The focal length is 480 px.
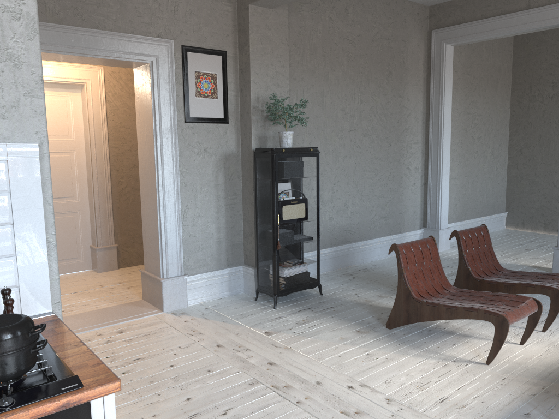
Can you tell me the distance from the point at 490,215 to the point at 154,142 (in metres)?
5.87

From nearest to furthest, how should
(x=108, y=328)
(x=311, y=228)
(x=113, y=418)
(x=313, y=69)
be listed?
(x=113, y=418) → (x=108, y=328) → (x=311, y=228) → (x=313, y=69)

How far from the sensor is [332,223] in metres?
5.69

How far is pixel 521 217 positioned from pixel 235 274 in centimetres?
553

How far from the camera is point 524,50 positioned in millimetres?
7859

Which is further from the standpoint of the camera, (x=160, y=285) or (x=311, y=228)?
(x=311, y=228)

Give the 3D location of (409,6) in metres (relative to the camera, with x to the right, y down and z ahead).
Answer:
(1.40, -2.61, 6.20)

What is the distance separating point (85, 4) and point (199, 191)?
1771 mm

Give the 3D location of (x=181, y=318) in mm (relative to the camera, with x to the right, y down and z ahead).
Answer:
(-1039, 952, 4224)

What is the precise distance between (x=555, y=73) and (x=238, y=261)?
233 inches

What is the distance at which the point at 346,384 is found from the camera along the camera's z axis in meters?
3.02

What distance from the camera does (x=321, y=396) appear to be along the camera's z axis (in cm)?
289

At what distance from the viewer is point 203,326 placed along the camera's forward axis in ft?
13.2

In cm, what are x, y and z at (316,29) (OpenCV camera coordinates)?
(17, -195, 524)

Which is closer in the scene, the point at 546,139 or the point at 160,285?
the point at 160,285

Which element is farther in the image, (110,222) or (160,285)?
(110,222)

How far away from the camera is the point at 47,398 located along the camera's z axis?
1.25 metres

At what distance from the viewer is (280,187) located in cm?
435

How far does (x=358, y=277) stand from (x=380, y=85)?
2.41 meters

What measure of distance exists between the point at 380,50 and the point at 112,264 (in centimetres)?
417

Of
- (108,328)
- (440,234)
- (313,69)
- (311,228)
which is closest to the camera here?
(108,328)

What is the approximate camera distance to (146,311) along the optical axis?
435cm

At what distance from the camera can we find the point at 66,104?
18.2 ft
